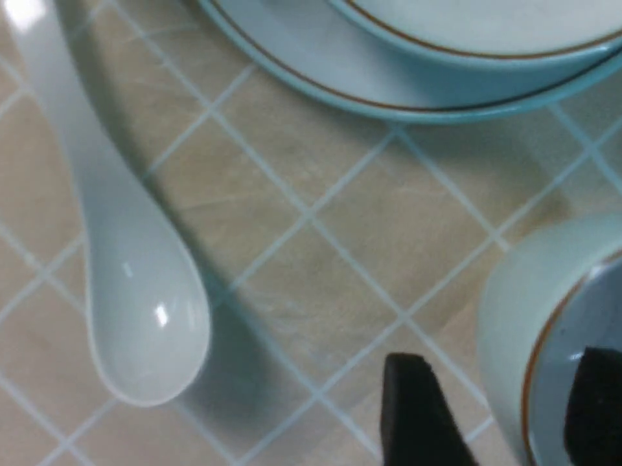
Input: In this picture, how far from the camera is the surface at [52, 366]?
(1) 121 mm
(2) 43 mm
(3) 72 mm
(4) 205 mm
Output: (4)
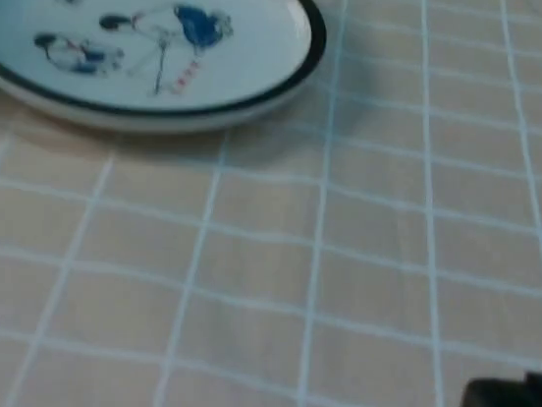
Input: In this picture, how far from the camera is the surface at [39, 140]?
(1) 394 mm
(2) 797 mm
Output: (1)
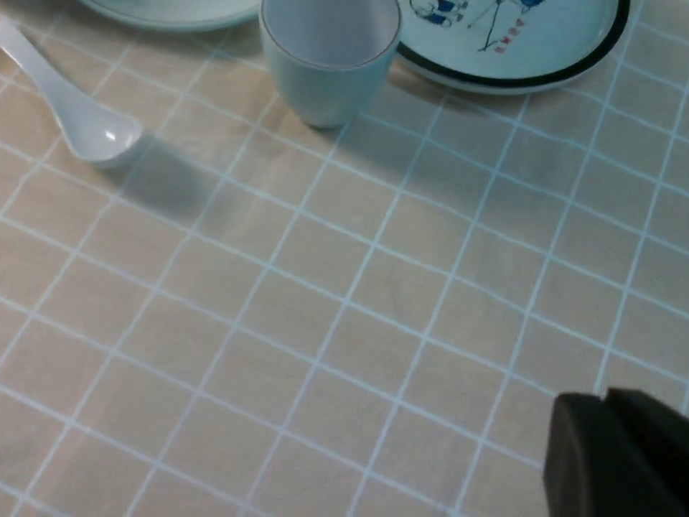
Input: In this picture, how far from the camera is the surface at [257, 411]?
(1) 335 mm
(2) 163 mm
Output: (1)
